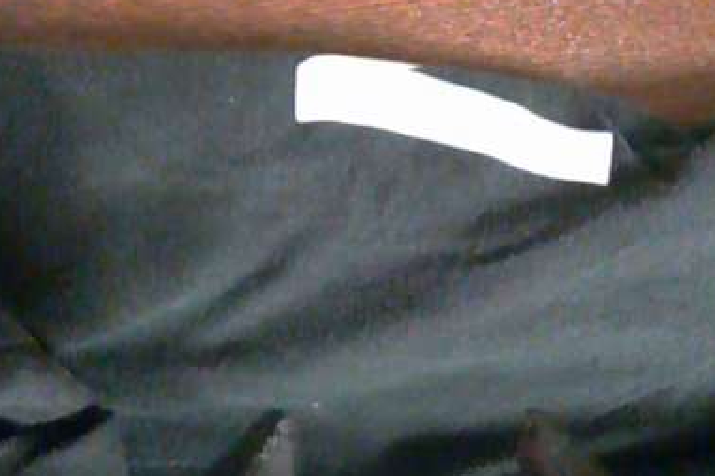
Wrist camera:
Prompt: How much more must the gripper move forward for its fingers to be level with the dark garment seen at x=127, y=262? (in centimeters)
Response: 5.8 cm

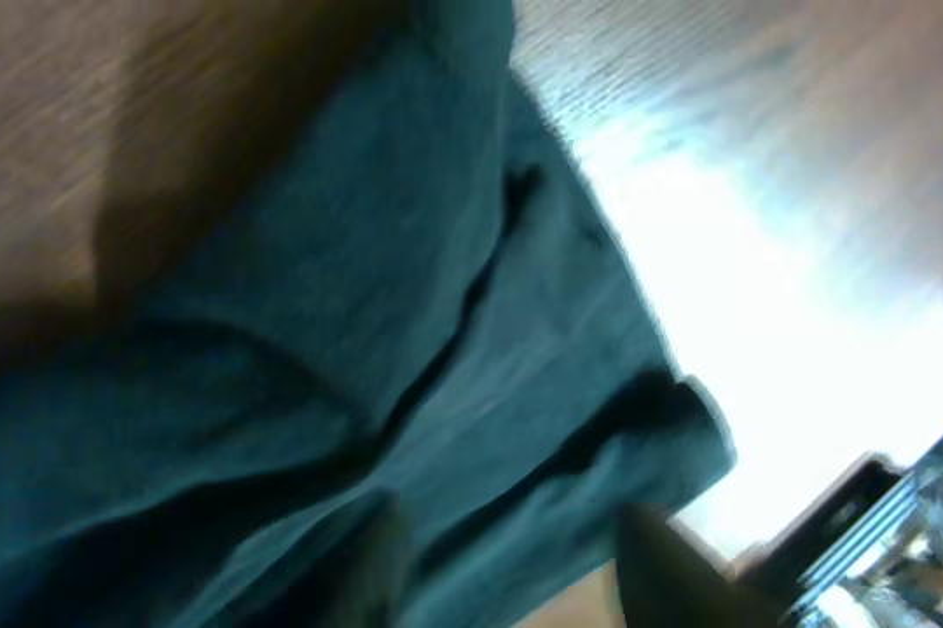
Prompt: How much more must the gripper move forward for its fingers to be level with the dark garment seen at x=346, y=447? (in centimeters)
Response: 5.3 cm

